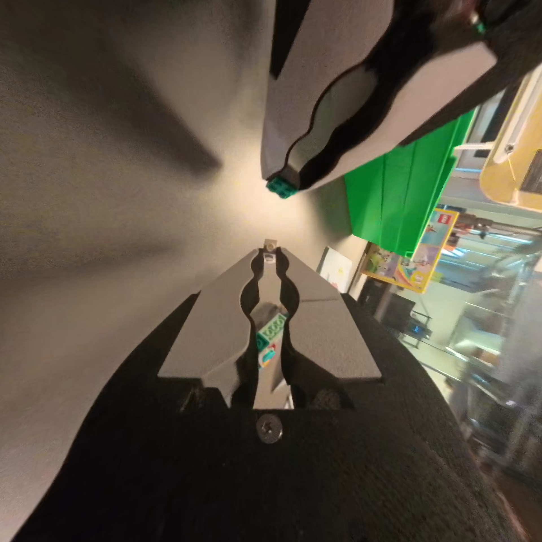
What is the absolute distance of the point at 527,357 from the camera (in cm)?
355.3

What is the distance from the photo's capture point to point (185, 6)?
97 mm

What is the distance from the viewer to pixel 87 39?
3.10 inches

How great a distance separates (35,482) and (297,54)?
0.23 m

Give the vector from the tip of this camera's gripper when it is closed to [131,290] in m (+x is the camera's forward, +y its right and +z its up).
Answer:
(-0.031, -0.074, -0.024)

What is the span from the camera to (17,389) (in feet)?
0.32

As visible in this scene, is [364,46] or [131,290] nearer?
[364,46]

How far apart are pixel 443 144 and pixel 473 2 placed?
0.413ft

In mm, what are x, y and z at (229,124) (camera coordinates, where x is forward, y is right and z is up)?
(134, -24, 87)

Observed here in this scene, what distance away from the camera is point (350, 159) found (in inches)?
4.62

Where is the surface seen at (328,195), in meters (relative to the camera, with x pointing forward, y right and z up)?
(0.277, 0.070, 0.092)

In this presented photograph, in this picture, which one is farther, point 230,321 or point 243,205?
point 243,205

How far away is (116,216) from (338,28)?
0.361 ft

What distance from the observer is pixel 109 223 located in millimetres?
103

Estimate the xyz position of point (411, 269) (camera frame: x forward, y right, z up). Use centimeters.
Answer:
(52.3, 32.3, 0.4)

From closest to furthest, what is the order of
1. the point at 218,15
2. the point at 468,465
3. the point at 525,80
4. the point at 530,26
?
the point at 468,465 → the point at 530,26 → the point at 218,15 → the point at 525,80

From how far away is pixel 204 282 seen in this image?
0.16 meters

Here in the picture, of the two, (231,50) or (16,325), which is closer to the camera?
(16,325)

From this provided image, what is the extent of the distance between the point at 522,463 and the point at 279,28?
570.2cm

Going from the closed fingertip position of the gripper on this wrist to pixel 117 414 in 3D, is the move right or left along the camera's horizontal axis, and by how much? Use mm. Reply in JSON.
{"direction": "left", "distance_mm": 38}

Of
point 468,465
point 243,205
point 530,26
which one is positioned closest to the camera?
point 468,465

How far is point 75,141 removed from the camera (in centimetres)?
8.5

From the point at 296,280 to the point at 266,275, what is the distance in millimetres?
122

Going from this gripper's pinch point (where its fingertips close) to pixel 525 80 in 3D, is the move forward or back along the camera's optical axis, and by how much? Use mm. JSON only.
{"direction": "forward", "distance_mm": 224}

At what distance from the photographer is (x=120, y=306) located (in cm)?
12.0

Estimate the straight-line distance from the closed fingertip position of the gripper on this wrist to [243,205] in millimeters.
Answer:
42

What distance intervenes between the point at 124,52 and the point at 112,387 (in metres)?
0.12
